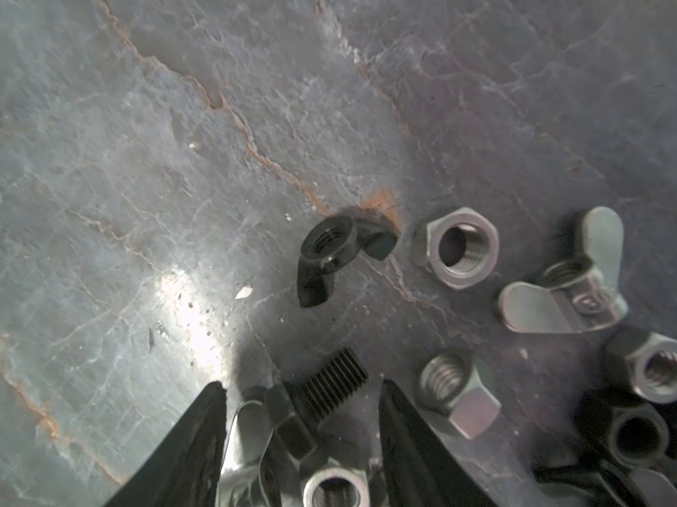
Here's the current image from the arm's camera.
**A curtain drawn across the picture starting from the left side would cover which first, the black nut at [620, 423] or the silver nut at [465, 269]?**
The silver nut

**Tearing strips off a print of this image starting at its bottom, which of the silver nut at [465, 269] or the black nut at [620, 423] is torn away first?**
The black nut

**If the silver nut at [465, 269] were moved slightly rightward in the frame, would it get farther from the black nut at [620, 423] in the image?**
No

